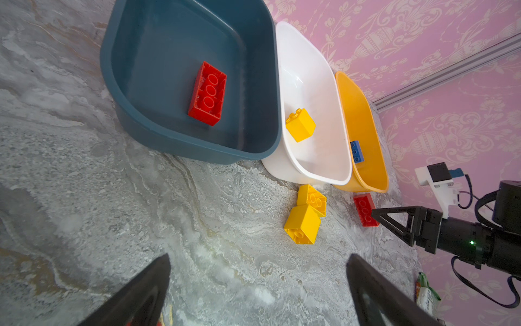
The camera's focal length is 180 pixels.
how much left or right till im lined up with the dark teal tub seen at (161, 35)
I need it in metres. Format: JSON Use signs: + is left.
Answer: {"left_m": 0.112}
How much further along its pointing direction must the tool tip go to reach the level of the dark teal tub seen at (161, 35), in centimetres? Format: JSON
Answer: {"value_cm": 19.6}
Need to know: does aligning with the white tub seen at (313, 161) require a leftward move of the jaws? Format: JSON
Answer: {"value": false}
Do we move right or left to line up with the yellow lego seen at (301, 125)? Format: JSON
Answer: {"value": "right"}
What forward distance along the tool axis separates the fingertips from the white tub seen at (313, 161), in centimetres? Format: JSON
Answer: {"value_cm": 24.7}
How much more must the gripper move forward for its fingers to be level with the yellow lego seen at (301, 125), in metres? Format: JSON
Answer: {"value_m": 0.235}
